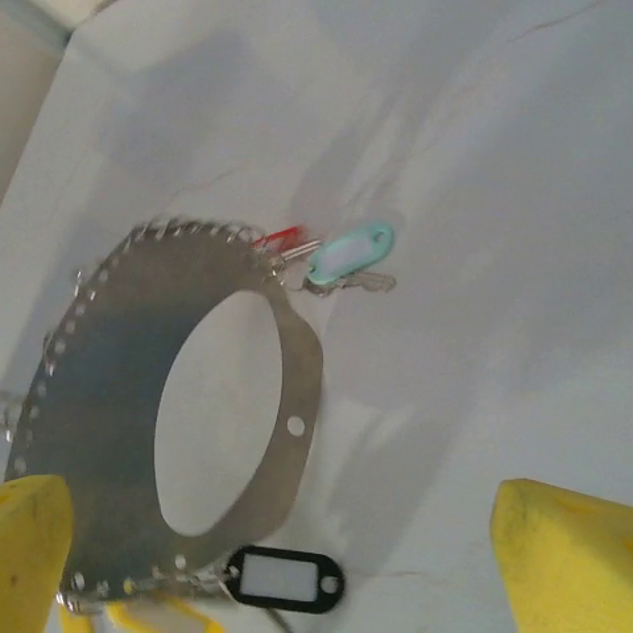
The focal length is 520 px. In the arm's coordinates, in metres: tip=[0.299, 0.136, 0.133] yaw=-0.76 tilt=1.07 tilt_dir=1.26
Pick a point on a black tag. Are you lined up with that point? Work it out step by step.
Black tag: at (284, 580)
Where the gripper would land, going straight down: (499, 531)
Offset right in the picture ≈ -0.089 m
Offset up in the picture ≈ -0.017 m
Picture right, in the arm's axes = (cos(yaw), sin(yaw)) = (cos(-0.76), sin(-0.76)) = (0.725, -0.689)
Picture up, in the arm's axes = (-sin(yaw), cos(yaw)) = (0.689, 0.725)
Move = offset right × picture right + offset up × picture up = -0.089 × (0.725, -0.689) + (-0.017) × (0.689, 0.725) = (-0.076, 0.049) m
Target = tip + move = (0.299, 0.136) + (-0.076, 0.049) = (0.223, 0.185) m
Distance to move = √((-0.076)² + 0.049²) = 0.090 m
Lined up (within 0.02 m)? 0.090 ≥ 0.02, so no
